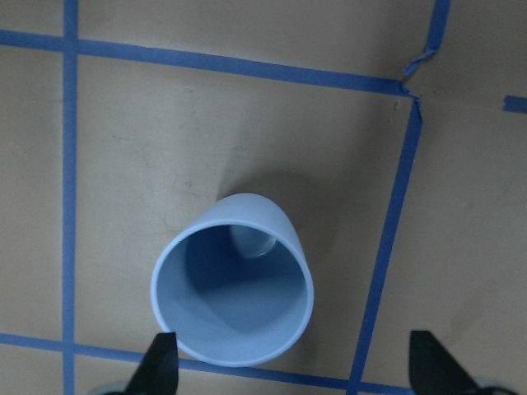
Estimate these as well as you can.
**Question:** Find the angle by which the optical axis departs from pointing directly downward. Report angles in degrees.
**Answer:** 15 deg.

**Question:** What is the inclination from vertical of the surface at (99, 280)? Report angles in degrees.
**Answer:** 90 deg.

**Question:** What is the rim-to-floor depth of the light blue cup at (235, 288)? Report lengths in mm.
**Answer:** 103 mm.

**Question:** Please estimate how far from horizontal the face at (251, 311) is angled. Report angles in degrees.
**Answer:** 84 deg.

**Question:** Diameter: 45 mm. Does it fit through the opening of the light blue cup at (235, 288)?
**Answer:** Yes.

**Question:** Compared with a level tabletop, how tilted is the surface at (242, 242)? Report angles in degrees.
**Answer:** 3 deg.

